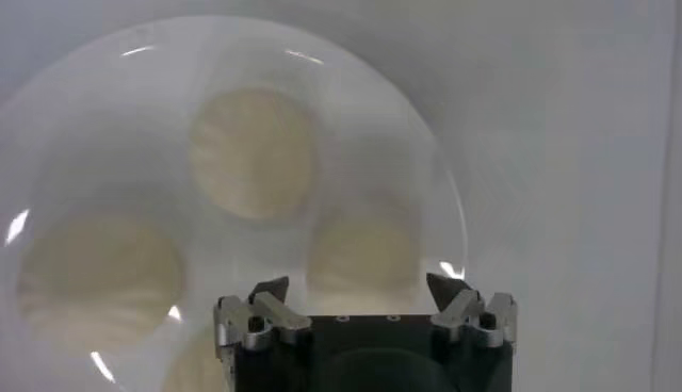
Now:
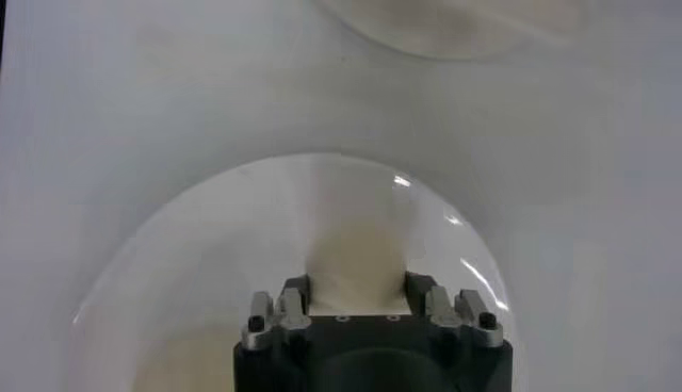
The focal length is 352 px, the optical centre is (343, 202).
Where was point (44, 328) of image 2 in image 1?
out of view
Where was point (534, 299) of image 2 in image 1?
[491, 198]
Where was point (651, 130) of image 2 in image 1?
[622, 16]
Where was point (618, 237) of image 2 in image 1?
[584, 133]
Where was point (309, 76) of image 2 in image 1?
out of view
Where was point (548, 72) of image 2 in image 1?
out of view
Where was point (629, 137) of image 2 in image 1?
[597, 24]
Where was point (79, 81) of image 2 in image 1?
out of view
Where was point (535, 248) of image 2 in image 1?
[492, 142]
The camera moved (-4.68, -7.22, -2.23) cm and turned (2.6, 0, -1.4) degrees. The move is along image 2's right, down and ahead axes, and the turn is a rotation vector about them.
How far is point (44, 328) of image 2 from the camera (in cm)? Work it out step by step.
In image 1: out of view, so can't triangulate
Depth by eye ~ 22.4 cm
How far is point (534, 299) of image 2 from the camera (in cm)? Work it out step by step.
In image 1: (491, 198)
Lens distortion: small
With the camera's turn undone = (491, 198) rotated by (-2.6, 0, 1.4) degrees = (491, 218)
Disparity in y = 218 - 299 = -81 px
Pixels from centre = 218 - 202 = 16 px
Depth = (focal length * move down - pixels from centre * move ahead) / disparity = (352 * (-7.22) - 16 * (-2.23)) / (-81) = (-2541.44 - (-35.68)) / (-81) = -2505.76 / (-81) = 30.9 cm
